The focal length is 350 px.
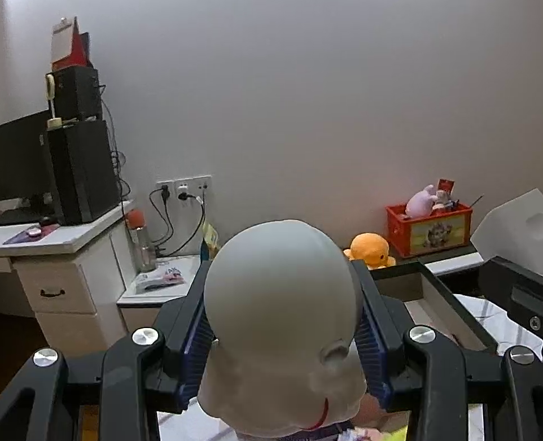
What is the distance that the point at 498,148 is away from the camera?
140.0cm

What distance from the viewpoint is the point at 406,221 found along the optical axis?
4.148 ft

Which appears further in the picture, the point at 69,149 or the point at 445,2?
the point at 445,2

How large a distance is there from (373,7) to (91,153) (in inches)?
51.27

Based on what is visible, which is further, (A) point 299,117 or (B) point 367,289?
(A) point 299,117

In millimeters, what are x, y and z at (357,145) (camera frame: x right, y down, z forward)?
(358, -308, 1401)

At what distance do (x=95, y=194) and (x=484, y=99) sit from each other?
5.709ft

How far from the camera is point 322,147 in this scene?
4.600 feet

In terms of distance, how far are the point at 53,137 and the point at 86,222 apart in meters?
0.334

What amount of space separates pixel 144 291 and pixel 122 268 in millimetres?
133

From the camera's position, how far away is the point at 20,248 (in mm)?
950

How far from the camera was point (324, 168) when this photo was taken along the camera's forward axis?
4.680ft

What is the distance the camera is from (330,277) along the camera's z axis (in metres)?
0.080

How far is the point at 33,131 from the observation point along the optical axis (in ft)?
3.966

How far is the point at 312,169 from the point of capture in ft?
4.684

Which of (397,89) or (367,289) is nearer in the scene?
(367,289)

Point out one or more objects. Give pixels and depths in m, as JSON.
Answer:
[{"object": "rounded figurine", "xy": [281, 315], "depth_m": 0.076}]

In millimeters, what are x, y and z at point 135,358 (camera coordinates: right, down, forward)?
(-30, 31, 69)
